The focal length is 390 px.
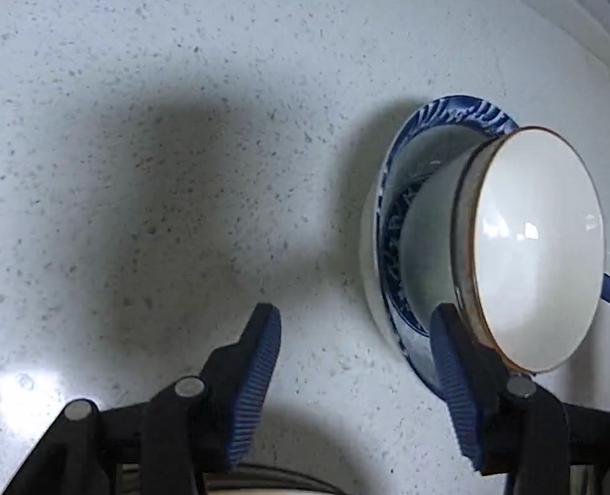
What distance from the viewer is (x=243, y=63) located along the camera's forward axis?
0.556 ft

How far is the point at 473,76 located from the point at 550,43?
0.699 ft

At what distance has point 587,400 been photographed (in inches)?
12.13

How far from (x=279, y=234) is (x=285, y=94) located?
68 millimetres

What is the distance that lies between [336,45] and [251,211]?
0.351ft

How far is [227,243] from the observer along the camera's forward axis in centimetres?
16.1

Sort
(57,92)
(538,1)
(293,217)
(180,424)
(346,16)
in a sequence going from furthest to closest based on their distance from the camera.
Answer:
(538,1) > (346,16) > (293,217) > (57,92) > (180,424)

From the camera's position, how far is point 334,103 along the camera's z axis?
192 millimetres

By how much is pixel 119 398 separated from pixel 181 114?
0.118 m

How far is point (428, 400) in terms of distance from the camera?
0.202 meters

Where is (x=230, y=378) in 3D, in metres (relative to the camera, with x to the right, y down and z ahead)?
(-0.017, 0.029, 0.084)

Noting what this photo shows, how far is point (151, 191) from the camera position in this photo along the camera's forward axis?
147 mm

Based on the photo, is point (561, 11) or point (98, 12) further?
point (561, 11)

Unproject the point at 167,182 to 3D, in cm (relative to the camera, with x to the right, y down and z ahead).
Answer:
(-5.6, -2.5, 15.1)

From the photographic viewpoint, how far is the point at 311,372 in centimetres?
17.2

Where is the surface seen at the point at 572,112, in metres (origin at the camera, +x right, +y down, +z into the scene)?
(0.296, -0.146, 0.346)

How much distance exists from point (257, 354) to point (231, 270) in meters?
0.072

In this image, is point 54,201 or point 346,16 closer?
point 54,201

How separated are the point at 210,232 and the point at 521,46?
343 millimetres

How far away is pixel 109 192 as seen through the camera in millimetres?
139

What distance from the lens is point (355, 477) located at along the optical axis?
175 mm

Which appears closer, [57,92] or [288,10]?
[57,92]

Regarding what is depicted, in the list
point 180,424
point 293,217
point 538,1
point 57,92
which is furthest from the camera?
point 538,1
